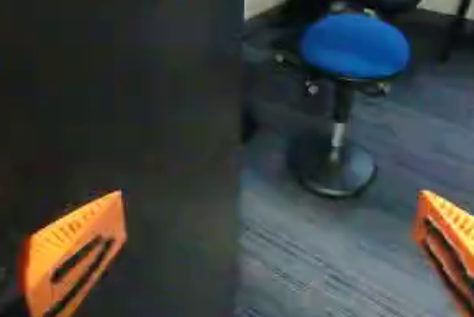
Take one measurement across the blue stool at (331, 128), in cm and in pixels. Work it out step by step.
True span ~ 61.3 cm
Opposite edges: (313, 190), (365, 16)
Apparent span = sqrt((365 - 313)**2 + (190 - 16)**2) = 182 px
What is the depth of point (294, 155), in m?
1.486
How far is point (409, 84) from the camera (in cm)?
209.5
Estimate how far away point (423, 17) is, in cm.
283.1
